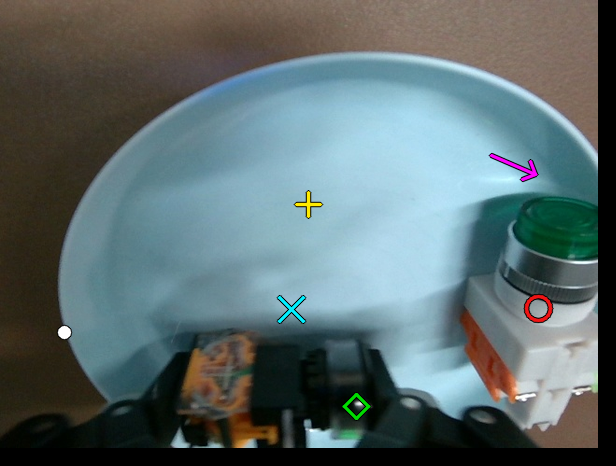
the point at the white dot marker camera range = 14 centimeters
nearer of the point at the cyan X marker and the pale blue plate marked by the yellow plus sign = the pale blue plate marked by the yellow plus sign
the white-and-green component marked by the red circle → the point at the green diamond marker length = 6 centimeters
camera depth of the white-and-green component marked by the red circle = 11 centimeters
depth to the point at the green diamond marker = 12 centimeters
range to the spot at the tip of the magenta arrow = 11 centimeters
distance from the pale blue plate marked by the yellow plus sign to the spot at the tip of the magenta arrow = 7 centimeters
